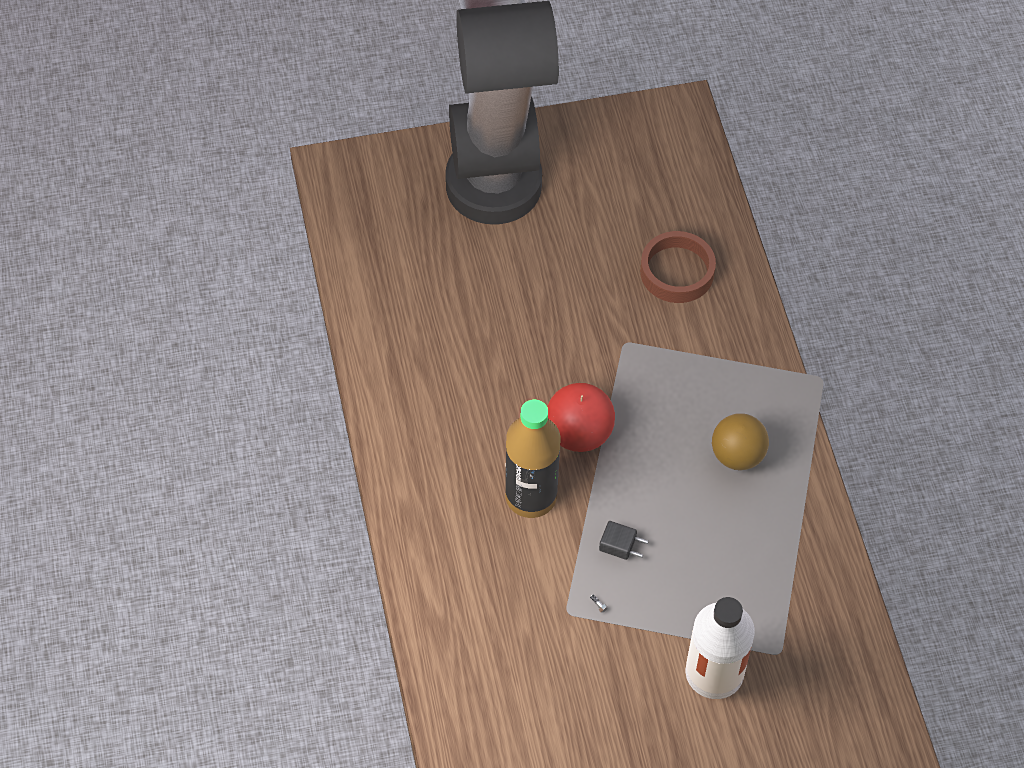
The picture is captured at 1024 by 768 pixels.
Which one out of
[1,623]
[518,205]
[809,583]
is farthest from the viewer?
[1,623]

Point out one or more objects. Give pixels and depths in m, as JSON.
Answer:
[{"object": "bottle", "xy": [532, 461], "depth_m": 2.393}]

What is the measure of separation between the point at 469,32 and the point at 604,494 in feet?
1.855

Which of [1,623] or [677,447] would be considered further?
[1,623]

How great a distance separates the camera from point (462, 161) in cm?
263.0

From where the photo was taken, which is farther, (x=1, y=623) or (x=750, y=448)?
(x=1, y=623)

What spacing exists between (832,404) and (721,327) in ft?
2.709

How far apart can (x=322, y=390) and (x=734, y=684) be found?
1.236 meters

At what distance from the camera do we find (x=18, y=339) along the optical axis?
347.4 centimetres

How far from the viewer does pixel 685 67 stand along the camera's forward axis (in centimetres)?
378.8

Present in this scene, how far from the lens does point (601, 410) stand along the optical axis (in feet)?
8.211

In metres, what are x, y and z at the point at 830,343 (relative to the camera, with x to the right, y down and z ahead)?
(0.515, -0.065, 3.488)

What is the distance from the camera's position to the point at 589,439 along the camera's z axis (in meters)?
2.503

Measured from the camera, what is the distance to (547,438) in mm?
2383

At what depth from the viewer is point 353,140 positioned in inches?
109.97

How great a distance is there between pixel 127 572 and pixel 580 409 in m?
1.039

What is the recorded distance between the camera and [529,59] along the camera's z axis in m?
2.341

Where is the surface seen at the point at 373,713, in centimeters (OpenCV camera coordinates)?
(-20.2, 48.0, 314.2)
